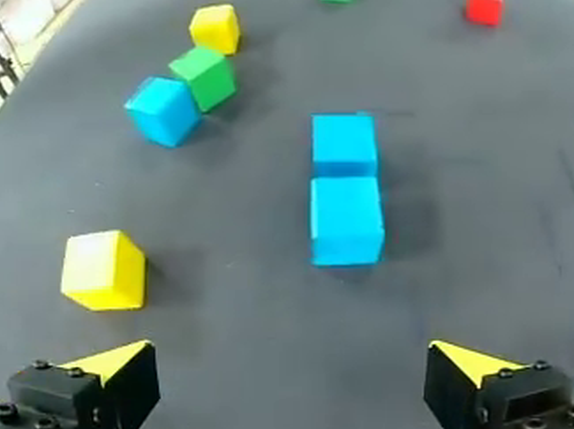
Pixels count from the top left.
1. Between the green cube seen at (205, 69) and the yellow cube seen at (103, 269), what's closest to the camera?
the yellow cube
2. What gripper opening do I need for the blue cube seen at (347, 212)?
about 2.9 centimeters
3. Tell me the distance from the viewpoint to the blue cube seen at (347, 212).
about 15.6 centimeters
